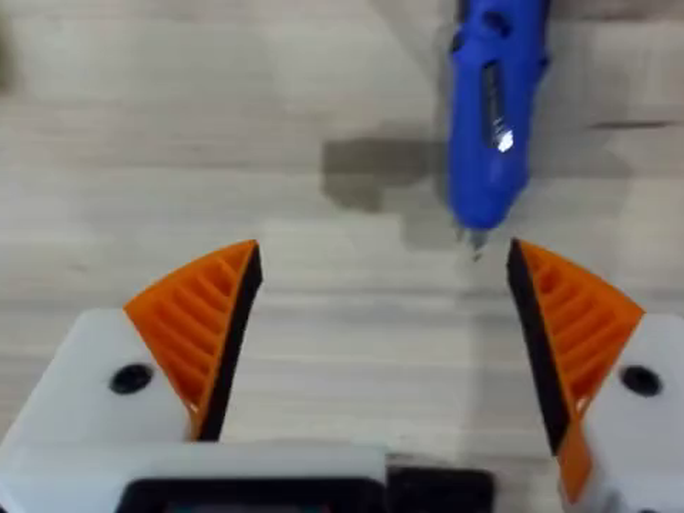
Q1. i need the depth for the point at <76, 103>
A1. 360 mm

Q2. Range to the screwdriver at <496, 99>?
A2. 283 mm

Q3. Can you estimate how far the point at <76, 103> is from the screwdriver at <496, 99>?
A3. 274 mm

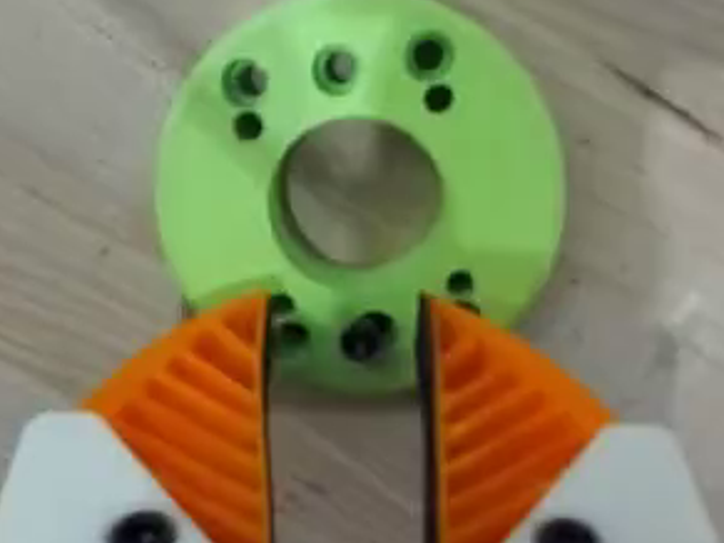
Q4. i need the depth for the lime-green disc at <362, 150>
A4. 217 mm

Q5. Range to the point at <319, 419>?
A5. 233 mm

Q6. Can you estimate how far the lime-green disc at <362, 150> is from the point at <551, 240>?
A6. 49 mm

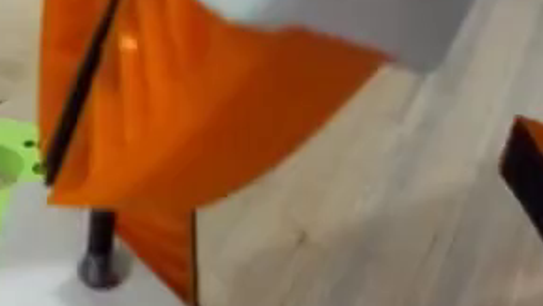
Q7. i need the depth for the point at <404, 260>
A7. 389 mm

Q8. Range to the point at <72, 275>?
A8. 121 mm

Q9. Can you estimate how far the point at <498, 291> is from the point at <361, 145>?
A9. 123 mm

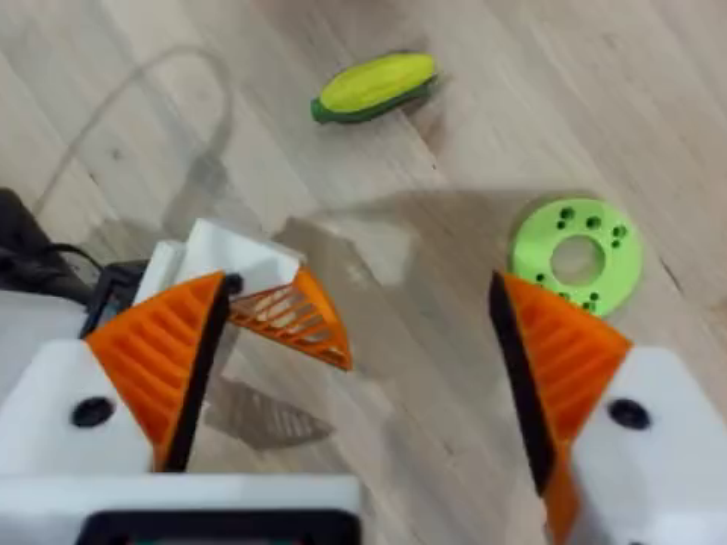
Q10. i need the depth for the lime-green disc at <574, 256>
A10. 416 mm

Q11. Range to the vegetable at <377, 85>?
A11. 388 mm

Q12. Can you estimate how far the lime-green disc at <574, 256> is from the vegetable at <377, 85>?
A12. 192 mm

